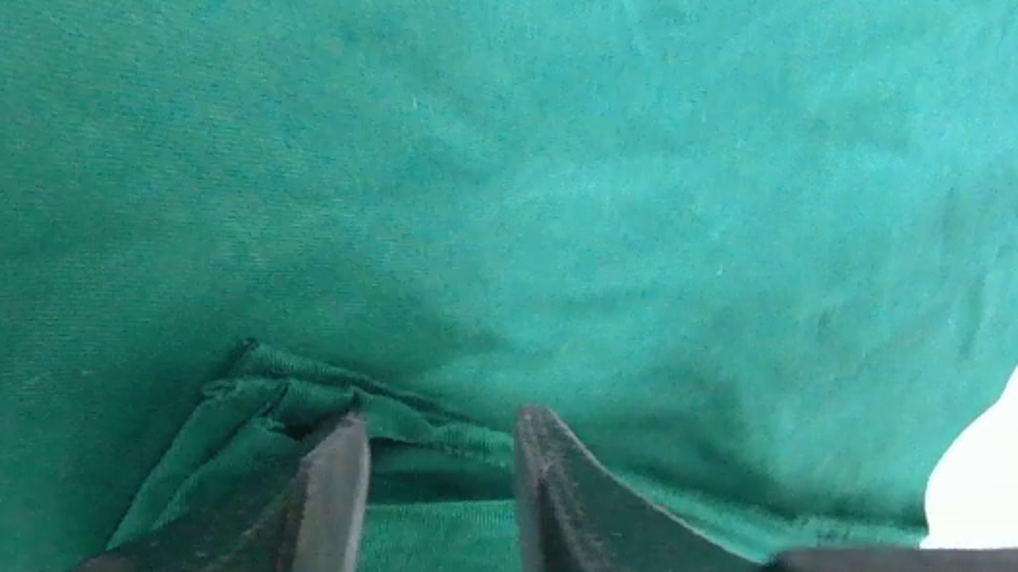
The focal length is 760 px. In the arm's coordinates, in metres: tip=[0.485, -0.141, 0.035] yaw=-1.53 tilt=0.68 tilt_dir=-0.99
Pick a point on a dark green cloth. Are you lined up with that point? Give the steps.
Dark green cloth: pixel (675, 149)
Spot straight below the gripper: (415, 401)
Error right in the picture ≈ 0.070 m
Error up in the picture ≈ 0.039 m
Picture right, in the arm's axes = (cos(yaw), sin(yaw)) = (cos(-1.53), sin(-1.53)) = (0.041, -0.999)
Picture up, in the arm's axes = (-sin(yaw), cos(yaw)) = (0.999, 0.041)
Move = error right × picture right + error up × picture up = 0.070 × (0.041, -0.999) + 0.039 × (0.999, 0.041) = (0.042, -0.068) m
Target = tip + move = (0.485, -0.141) + (0.042, -0.068) = (0.527, -0.209) m
Distance to move = √(0.042² + (-0.068)²) = 0.080 m
Lined up (within 0.02 m)? 0.080 ≥ 0.02, so no
